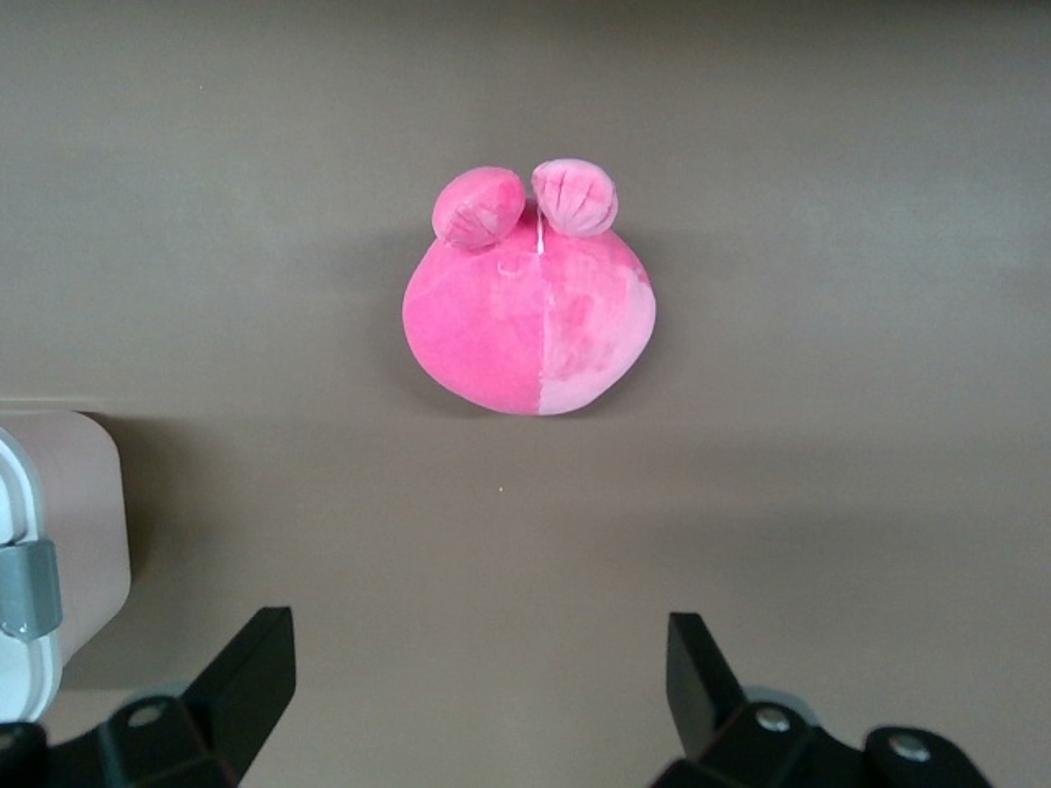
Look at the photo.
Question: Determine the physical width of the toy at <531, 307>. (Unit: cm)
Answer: 17.7 centimeters

